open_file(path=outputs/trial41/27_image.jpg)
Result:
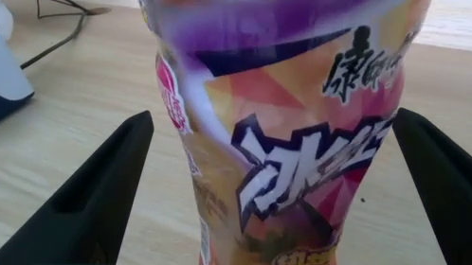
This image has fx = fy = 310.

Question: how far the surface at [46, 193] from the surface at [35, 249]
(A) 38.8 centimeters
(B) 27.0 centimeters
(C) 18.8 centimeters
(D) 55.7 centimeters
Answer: C

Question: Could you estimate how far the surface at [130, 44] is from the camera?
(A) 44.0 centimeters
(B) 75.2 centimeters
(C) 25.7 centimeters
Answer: A

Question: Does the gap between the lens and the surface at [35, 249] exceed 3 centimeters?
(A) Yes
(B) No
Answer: A

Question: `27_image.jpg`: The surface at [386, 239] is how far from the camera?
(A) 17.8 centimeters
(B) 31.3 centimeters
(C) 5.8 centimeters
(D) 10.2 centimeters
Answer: A

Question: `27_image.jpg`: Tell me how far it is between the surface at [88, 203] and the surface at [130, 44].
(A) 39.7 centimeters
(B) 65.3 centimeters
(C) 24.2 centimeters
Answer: A

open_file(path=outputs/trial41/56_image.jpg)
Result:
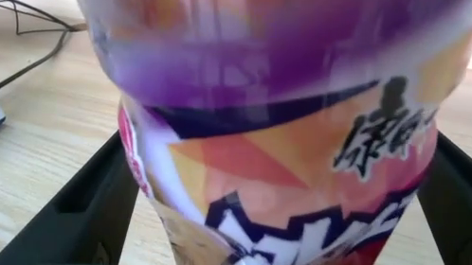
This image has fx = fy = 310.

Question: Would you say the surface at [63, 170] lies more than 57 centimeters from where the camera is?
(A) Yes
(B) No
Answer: B

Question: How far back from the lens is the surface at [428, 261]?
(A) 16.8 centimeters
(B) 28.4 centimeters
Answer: A

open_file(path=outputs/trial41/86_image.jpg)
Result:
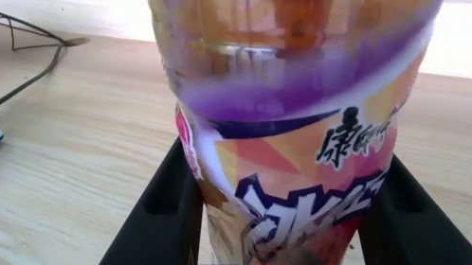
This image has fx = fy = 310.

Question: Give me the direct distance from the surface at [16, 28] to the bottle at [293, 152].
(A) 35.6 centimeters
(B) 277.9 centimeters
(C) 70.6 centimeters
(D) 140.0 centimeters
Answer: C

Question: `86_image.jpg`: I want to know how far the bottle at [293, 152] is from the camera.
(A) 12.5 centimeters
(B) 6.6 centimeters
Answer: B

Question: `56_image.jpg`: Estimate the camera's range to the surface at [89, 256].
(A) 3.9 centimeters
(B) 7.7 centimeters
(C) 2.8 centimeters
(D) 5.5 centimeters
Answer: B

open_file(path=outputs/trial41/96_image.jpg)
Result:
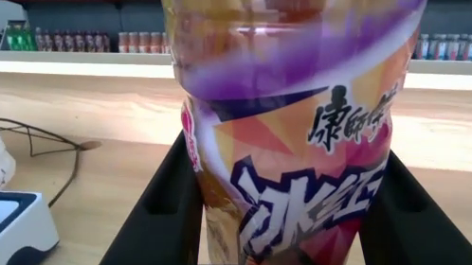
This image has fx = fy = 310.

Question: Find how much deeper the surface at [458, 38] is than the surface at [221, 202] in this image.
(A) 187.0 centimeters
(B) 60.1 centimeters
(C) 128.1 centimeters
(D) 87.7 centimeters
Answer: C

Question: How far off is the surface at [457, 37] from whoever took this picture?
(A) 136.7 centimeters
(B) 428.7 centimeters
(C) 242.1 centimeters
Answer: A

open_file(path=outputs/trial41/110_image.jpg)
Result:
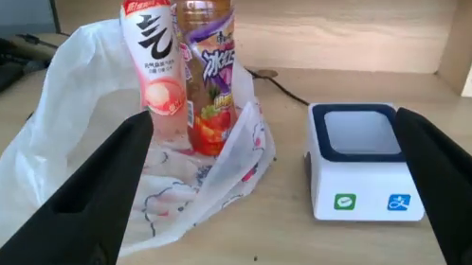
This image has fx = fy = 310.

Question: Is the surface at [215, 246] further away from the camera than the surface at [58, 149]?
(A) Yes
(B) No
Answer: B

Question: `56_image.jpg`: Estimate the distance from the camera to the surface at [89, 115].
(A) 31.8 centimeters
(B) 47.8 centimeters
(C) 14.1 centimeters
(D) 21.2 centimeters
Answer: A

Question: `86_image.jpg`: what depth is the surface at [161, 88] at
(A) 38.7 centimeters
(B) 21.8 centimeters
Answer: A

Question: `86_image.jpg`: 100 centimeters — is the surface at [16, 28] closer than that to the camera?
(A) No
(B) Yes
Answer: B

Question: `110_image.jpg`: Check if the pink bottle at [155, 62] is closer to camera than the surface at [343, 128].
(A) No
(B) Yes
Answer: A

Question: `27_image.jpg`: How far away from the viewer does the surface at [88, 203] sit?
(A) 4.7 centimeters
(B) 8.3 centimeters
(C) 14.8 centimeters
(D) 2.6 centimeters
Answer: B

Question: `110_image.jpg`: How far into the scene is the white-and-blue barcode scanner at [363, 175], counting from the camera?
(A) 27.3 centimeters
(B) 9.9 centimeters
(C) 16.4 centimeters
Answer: A

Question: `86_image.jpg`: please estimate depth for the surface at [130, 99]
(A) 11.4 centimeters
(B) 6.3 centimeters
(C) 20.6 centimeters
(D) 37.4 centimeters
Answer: D

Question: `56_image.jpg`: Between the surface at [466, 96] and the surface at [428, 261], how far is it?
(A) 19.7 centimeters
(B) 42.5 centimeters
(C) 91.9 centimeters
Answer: A

